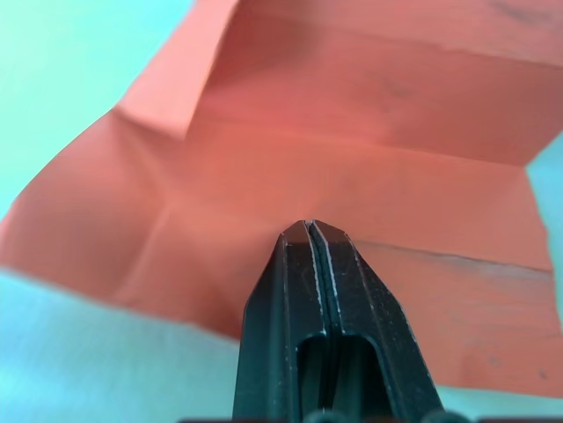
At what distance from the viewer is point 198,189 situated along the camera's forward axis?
0.344ft

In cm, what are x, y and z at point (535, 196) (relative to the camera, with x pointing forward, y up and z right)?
(12.0, 0.5, 8.9)

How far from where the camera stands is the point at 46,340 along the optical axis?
0.089 m

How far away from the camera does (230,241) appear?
0.098 meters

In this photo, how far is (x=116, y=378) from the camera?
0.086 m

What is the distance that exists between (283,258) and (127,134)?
0.062m

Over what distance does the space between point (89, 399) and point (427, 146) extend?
128mm

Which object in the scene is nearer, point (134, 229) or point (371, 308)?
point (371, 308)

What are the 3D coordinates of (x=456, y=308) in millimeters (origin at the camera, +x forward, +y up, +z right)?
(97, -28, 49)

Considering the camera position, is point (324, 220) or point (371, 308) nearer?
point (371, 308)

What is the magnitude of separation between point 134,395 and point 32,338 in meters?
0.032

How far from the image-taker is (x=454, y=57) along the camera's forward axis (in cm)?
10.0

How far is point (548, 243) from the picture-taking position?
0.365 feet

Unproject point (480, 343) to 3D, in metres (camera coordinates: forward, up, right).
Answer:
(0.092, -0.036, 0.054)

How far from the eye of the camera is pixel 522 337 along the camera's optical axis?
0.094 metres

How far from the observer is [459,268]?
10.4 cm

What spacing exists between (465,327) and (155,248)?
0.088 metres

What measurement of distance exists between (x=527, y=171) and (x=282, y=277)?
0.111 meters

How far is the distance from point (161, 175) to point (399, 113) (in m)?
0.079

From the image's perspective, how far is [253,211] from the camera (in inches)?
4.09
